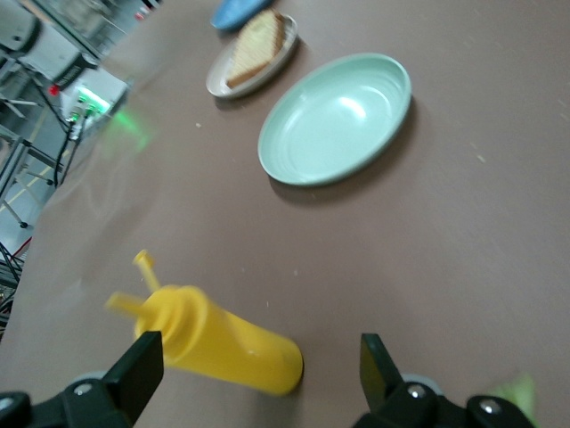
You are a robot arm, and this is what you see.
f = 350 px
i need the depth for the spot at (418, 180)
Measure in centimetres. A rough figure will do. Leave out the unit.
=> 33
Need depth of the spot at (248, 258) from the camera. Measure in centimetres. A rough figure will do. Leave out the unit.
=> 40
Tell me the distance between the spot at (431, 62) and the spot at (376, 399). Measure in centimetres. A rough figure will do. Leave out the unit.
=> 40
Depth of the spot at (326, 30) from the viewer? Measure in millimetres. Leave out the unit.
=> 575
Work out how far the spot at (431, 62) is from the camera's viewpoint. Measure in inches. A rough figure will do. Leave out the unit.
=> 16
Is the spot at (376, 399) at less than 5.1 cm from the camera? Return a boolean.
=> False
